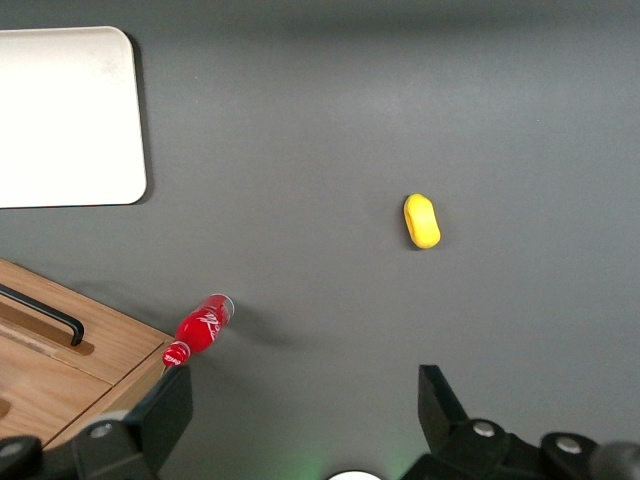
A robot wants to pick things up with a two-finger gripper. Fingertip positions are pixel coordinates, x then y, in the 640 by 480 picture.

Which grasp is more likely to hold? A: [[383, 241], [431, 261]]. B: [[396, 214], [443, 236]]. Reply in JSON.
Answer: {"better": "B", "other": "misses"}

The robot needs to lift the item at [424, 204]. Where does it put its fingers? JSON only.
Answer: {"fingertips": [[400, 225], [437, 215]]}

